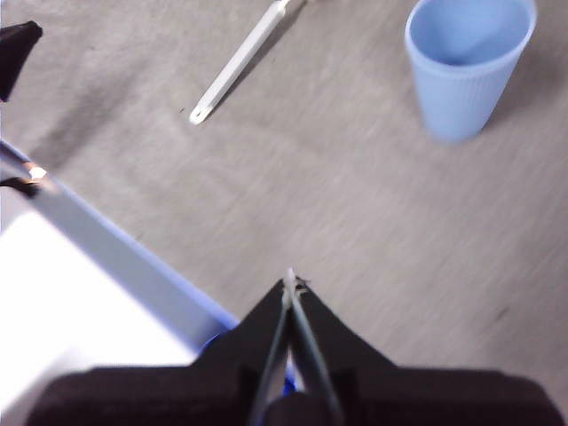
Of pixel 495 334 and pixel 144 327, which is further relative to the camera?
pixel 144 327

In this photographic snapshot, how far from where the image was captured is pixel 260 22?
484mm

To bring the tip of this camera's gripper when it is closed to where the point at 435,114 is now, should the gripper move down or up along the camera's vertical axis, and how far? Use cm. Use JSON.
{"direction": "up", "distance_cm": 10.7}

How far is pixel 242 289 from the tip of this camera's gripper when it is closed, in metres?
0.25

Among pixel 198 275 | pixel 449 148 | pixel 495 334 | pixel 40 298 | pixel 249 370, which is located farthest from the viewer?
pixel 40 298

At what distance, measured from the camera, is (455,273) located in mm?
328

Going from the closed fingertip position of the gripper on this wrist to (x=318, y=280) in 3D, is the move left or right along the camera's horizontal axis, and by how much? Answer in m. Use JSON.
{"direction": "right", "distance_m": 0.024}

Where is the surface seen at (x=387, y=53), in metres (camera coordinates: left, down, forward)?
(-0.102, -0.167, 0.425)

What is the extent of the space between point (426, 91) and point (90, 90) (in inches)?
17.28

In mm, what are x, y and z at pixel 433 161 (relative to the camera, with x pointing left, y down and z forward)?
(-130, -46, 367)

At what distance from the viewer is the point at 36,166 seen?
510 mm

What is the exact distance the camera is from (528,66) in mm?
374

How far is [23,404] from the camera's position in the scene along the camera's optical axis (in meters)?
0.39

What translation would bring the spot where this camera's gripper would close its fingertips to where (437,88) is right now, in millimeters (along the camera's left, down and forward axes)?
(-107, -116, 161)

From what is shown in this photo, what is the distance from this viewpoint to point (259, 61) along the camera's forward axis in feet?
1.54

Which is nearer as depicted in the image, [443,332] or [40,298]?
[443,332]

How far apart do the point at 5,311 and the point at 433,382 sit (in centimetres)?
50.8

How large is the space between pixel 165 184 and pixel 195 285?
125mm

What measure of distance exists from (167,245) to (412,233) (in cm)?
24.2

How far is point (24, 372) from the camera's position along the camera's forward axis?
0.40 meters

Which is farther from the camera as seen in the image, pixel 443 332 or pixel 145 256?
pixel 145 256

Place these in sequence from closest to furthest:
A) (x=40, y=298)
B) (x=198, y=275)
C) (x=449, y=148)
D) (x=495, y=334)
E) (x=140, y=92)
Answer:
(x=495, y=334) < (x=449, y=148) < (x=198, y=275) < (x=40, y=298) < (x=140, y=92)

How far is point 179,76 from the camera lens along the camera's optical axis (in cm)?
49.8

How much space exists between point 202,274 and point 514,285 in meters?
0.27

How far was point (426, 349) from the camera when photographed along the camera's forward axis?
31.4 cm

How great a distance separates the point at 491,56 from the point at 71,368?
46.5 cm

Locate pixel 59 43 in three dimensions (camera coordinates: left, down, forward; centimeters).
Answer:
(34.2, -25.0, 59.3)
